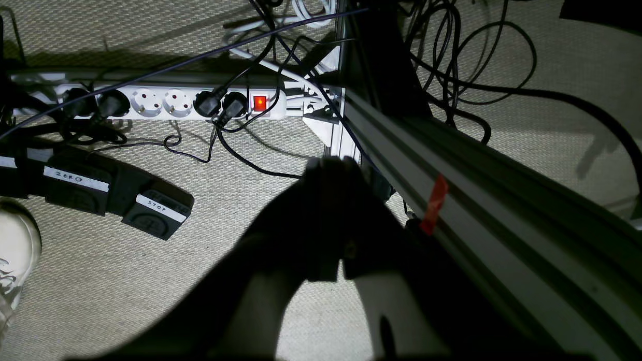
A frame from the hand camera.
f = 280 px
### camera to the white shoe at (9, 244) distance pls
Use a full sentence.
Measured from the camera, the white shoe at (9, 244) is 52.5 centimetres away.

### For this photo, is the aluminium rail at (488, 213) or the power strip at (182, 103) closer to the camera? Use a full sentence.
Between the aluminium rail at (488, 213) and the power strip at (182, 103), the lens is nearest to the aluminium rail.

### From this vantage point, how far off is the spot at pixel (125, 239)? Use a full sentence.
From where the picture was taken, the spot at pixel (125, 239) is about 61.9 centimetres away.

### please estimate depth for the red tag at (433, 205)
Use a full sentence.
Along the camera's viewing axis, the red tag at (433, 205) is 21.8 centimetres out.

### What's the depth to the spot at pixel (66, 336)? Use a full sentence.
The distance from the camera to the spot at pixel (66, 336) is 73.3 centimetres.

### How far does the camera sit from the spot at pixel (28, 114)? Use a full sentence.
The spot at pixel (28, 114) lies at roughly 40.9 centimetres from the camera.

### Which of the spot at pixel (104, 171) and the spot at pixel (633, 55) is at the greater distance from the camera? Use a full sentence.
Of the pair the spot at pixel (104, 171) and the spot at pixel (633, 55), the one farther out is the spot at pixel (633, 55).

